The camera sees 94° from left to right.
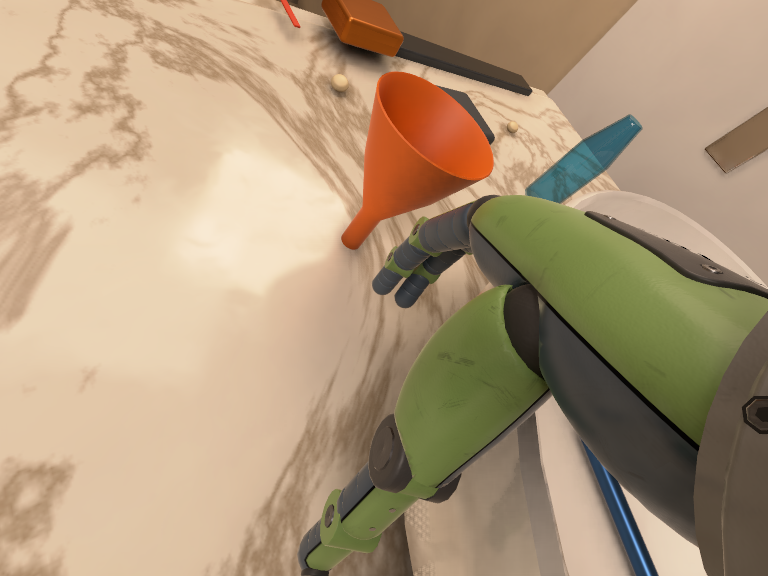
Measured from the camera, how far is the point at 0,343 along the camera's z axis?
0.17 m

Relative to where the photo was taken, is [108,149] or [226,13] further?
[226,13]

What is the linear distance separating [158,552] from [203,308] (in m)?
0.12

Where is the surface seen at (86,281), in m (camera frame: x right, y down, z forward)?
(-0.162, -0.004, 0.195)

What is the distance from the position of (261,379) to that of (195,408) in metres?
0.04

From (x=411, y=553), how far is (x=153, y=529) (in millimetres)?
128

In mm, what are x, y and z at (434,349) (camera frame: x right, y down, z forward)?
(13, 15, 89)

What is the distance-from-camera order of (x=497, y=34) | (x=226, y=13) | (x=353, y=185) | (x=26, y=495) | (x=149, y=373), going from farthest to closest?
(x=497, y=34) > (x=226, y=13) > (x=353, y=185) > (x=149, y=373) > (x=26, y=495)

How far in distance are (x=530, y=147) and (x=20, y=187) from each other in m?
0.66

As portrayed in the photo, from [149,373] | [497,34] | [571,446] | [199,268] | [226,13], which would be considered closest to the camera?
[149,373]

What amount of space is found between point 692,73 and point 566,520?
1.10m

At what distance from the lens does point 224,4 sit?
0.38 meters

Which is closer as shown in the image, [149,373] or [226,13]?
[149,373]

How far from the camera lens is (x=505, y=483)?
114mm

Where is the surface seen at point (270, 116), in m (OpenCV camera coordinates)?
(-0.105, -0.158, 0.331)

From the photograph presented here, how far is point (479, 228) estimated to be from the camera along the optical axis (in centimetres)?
10.9

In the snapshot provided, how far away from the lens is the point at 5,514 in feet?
0.47

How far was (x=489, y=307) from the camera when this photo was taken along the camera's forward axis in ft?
0.27

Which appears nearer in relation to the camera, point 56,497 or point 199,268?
point 56,497

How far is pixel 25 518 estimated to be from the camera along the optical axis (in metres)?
0.14

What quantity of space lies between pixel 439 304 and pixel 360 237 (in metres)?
0.10

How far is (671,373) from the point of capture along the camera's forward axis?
0.05m

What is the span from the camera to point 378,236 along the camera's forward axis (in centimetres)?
32.7
